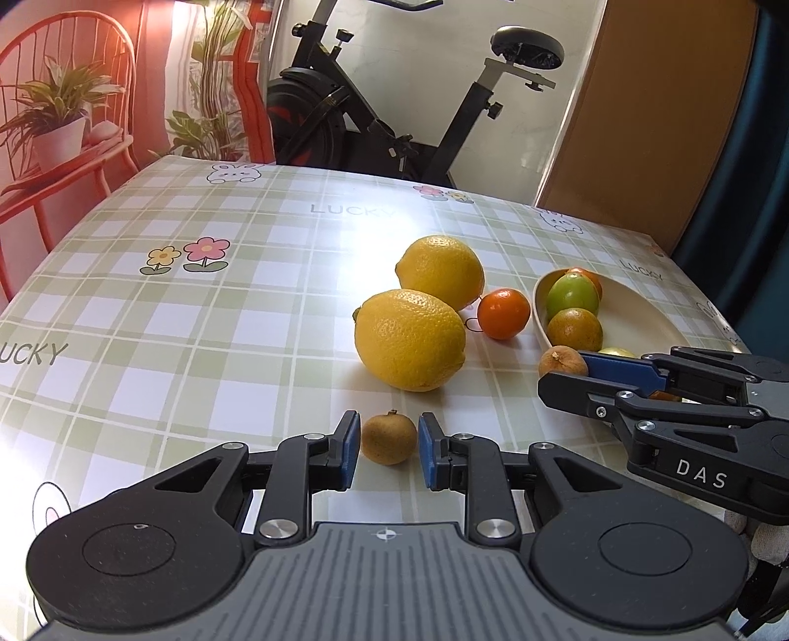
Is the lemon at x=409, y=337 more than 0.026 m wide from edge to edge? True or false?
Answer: true
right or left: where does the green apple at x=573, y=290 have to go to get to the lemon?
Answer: left
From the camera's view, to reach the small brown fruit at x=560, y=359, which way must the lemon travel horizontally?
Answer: right
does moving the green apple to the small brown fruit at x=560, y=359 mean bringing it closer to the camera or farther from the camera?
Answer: closer
